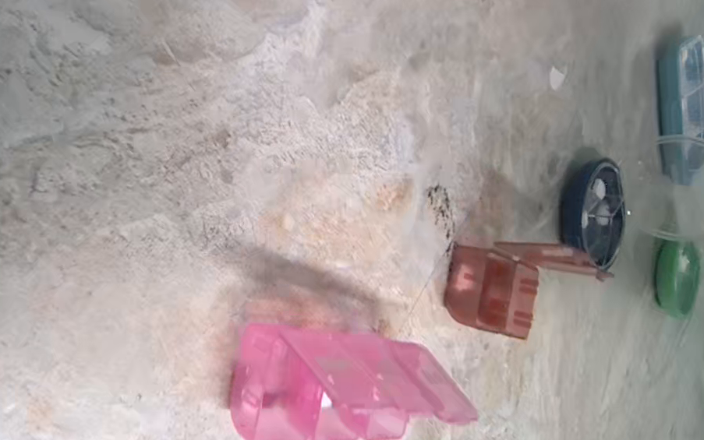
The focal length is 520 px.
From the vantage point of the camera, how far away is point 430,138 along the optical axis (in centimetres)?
27.0

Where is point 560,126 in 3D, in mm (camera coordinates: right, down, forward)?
(136, -59, 362)

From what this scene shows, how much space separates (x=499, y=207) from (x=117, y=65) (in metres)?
0.229

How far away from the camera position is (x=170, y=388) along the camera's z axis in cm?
18.6

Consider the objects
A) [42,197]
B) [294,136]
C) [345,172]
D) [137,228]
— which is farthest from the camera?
[345,172]

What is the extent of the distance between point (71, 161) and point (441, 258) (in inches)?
7.52

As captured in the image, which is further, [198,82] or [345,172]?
[345,172]

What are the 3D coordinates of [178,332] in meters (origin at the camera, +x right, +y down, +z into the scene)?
(-0.063, 0.038, 0.185)

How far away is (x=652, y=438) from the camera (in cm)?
53.0

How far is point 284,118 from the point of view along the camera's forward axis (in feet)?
0.679

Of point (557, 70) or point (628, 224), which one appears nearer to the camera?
point (557, 70)

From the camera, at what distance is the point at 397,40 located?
24.6 cm

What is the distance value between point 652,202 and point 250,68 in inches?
16.31

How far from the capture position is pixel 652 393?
1.710 feet

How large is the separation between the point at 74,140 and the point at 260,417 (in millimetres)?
112

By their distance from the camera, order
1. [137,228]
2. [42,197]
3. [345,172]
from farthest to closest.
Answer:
[345,172] > [137,228] > [42,197]

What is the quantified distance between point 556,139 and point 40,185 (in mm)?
312

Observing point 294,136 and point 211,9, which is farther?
point 294,136

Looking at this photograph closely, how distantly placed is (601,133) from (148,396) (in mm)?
357

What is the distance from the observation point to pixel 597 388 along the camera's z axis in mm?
436

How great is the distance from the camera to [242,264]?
0.201 metres

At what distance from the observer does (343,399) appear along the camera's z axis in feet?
0.622

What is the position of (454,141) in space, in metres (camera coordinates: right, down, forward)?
(0.053, -0.040, 0.284)
